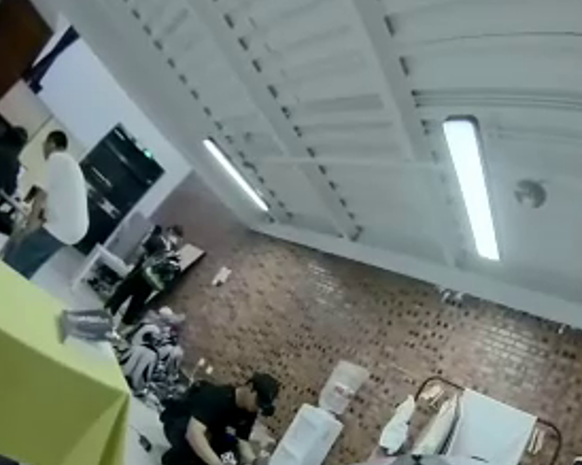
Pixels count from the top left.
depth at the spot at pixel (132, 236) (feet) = 29.4
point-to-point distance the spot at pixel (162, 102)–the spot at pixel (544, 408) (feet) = 18.3
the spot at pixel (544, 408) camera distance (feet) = 5.3
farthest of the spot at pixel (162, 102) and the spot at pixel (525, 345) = spot at pixel (162, 102)
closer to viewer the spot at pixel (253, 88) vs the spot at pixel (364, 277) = spot at pixel (253, 88)
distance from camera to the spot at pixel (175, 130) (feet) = 15.8
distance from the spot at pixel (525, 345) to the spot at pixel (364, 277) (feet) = 6.4
